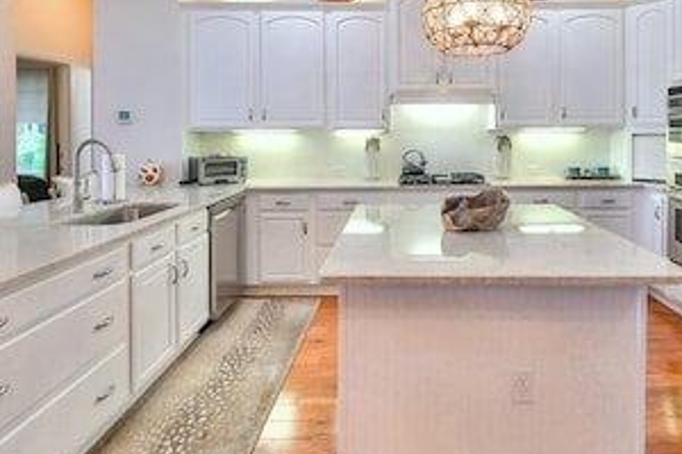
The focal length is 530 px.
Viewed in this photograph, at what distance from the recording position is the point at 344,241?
2.29m

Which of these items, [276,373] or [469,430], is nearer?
[469,430]

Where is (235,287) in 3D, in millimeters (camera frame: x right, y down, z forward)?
(-769, 405, 4405)

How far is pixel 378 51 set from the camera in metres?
4.46

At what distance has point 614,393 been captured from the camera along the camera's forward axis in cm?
199

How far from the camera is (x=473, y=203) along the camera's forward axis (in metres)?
2.43

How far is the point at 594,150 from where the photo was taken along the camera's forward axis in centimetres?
472

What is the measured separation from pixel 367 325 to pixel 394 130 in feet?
10.4

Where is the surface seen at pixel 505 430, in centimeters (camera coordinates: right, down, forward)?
(63, 72, 206)

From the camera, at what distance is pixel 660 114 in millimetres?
3842

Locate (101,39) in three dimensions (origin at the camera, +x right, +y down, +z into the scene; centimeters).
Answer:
(-196, -161, 449)

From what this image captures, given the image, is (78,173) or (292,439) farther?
(78,173)

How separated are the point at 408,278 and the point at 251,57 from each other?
339cm

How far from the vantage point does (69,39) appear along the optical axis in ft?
21.3

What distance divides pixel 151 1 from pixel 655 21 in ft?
13.6

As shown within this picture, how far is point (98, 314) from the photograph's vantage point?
2489 millimetres

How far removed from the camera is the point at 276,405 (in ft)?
9.50

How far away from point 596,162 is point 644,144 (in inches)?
24.6

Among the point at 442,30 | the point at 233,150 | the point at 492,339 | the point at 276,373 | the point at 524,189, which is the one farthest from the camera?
the point at 233,150

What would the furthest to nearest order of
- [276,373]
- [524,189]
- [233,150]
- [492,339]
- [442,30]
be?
[233,150]
[524,189]
[276,373]
[442,30]
[492,339]

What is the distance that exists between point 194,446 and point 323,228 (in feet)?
7.25

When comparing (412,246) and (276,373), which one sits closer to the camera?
(412,246)

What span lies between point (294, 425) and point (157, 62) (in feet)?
10.6
